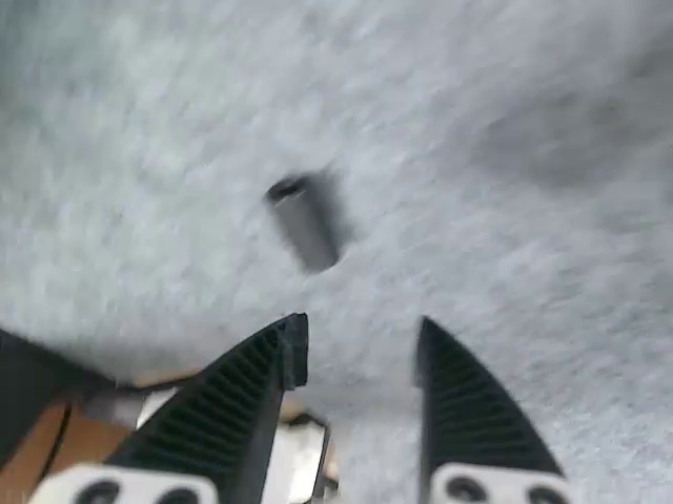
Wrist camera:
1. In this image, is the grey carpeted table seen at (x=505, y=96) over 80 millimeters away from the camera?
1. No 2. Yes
2
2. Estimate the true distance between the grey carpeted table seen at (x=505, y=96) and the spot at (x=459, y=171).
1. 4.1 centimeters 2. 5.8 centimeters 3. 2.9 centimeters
3
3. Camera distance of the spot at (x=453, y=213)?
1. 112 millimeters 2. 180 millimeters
2
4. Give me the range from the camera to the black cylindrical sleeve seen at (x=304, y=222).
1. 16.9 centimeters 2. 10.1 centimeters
1
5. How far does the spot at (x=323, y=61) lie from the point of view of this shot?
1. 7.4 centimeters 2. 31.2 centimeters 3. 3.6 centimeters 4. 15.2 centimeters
4
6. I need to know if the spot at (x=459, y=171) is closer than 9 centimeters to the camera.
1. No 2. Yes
1
